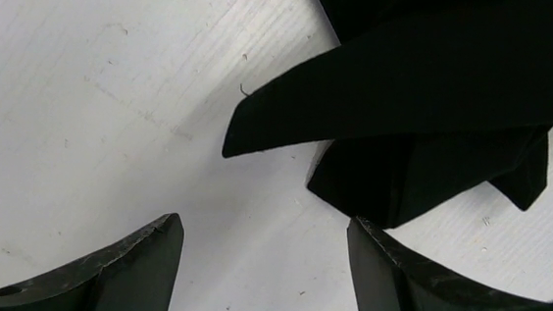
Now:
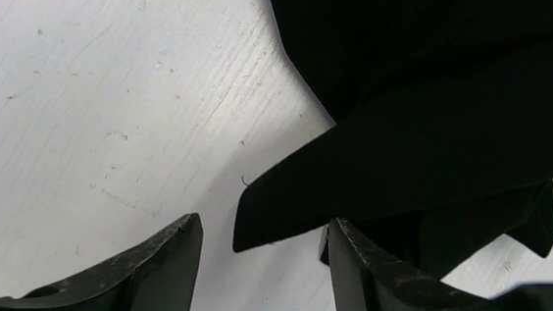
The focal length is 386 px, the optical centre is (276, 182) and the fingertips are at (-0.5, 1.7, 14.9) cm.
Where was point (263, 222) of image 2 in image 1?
[256, 130]
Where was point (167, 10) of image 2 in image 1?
out of view
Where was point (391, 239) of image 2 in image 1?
[379, 168]
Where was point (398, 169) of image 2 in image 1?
[397, 91]
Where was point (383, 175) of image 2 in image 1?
[382, 95]
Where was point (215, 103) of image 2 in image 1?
[222, 9]
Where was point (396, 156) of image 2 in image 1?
[398, 78]
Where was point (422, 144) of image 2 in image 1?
[426, 70]
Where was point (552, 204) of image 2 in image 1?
[542, 160]
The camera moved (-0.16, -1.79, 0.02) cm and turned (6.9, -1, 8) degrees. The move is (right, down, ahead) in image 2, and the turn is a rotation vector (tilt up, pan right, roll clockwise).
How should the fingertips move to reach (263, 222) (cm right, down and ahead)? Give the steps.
Same point in image 1: (256, 130)
Lens distortion: small
Without the rotation = (256, 130) rotated by (-6.9, 1, -8) degrees = (259, 179)
Shift in y = 179 - 222 = -43 px
Pixels from centre = 179 - 182 = -3 px
Depth = (focal length * move down - pixels from centre * move ahead) / shift = (386 * (-1.79) - (-3) * 0.02) / (-43) = (-690.94 - (-0.06)) / (-43) = -690.88 / (-43) = 16.1 cm
Right of the camera = (x - centre x) * depth / focal length = (263 - 276) * 16.1 / 386 = -0.5 cm
Down from the camera = (y - centre y) * depth / focal length = (222 - 182) * 16.1 / 386 = 1.7 cm
From the fingertips = (right, down, depth) - fingertips = (-0.5, 1.7, 16.1) - (-0.5, 1.7, 14.9) = (0.0, 0.0, 1.2) cm
Would the fingertips close on that exact spot? maybe
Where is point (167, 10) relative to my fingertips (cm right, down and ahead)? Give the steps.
Same point in image 1: out of view, so can't triangulate
Depth by eye: about 20.2 cm
Right of the camera = (x - centre x) * depth / focal length = (167 - 276) * 20.2 / 386 = -5.7 cm
Down from the camera = (y - centre y) * depth / focal length = (10 - 182) * 20.2 / 386 = -9.0 cm
From the fingertips = (right, down, depth) - fingertips = (-5.7, -9.0, 20.2) - (-0.5, 1.7, 14.9) = (-5.2, -10.7, 5.3) cm
Would the fingertips close on that exact spot? no
